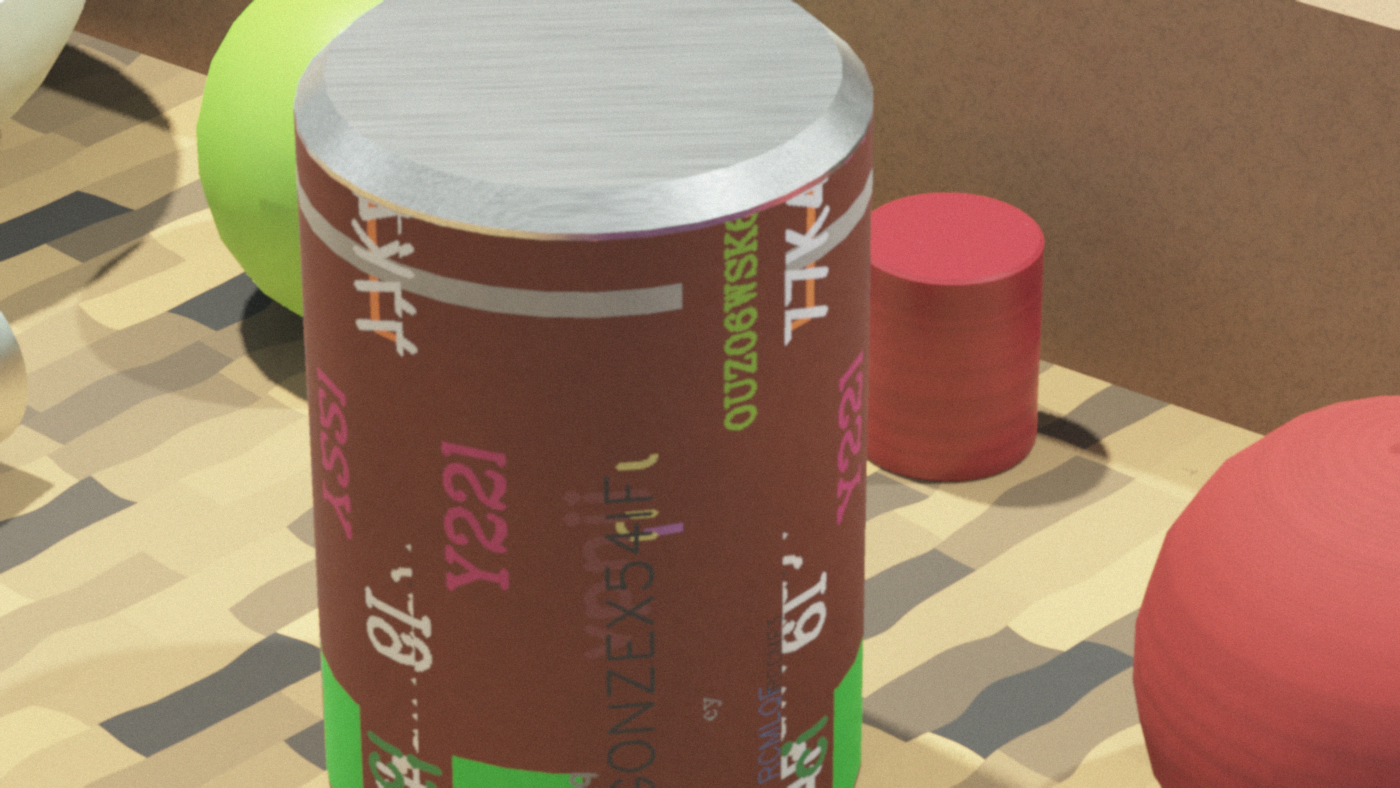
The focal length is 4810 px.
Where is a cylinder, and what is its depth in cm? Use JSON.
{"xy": [953, 336], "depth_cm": 72.2}
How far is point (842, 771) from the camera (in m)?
0.650
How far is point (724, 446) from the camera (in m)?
0.603
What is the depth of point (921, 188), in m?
0.767
